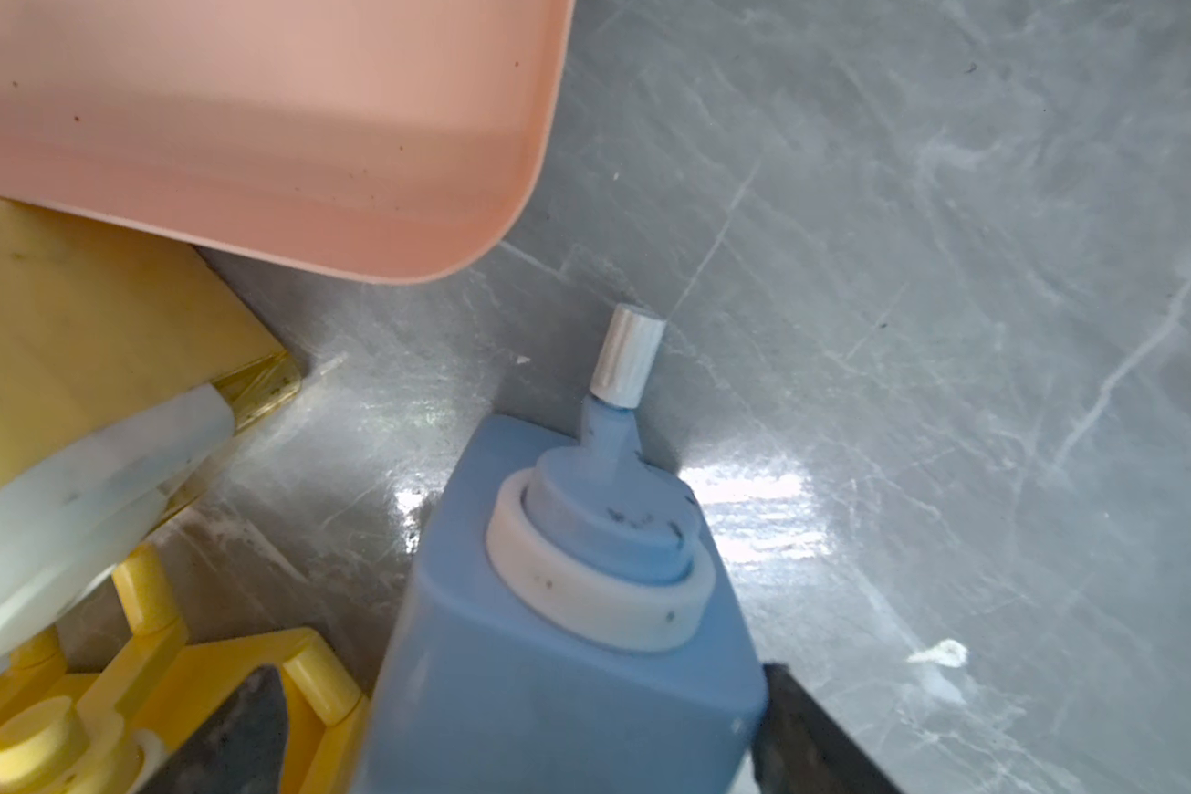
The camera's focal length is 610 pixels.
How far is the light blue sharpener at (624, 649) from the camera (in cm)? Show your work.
Physical size ≈ 5.1 cm
Opposite edges: (409, 585), (767, 693)
Apparent size = √((767 - 409)² + (693 - 585)²) = 374 px
Distance from the camera = focal length × physical size / apparent size = 610 × 5.1 / 374 = 8.3 cm
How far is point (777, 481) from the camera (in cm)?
15.3
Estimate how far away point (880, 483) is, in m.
0.150
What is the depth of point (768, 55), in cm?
13.5
